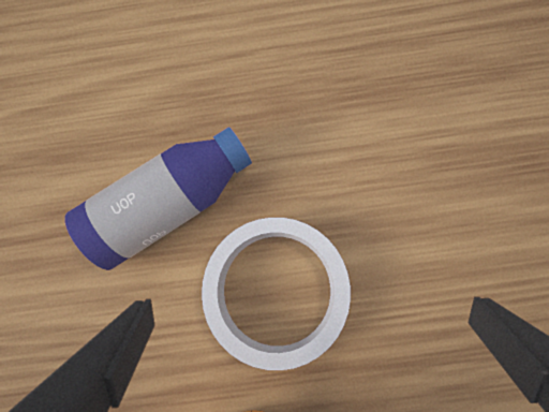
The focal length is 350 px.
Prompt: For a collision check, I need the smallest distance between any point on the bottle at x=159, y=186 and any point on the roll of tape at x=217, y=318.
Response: 2.5 centimeters

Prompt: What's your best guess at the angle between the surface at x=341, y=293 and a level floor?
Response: 0 deg

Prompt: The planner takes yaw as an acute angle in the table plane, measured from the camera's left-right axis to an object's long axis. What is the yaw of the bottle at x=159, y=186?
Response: 33 deg

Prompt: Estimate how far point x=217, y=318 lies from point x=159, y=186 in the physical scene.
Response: 9.1 centimeters

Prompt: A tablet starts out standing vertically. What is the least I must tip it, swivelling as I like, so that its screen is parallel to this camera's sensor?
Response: 78 deg

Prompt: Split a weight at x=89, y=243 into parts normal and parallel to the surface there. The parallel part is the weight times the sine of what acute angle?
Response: 24 deg

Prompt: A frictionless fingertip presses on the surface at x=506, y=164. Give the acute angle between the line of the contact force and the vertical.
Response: 0 deg

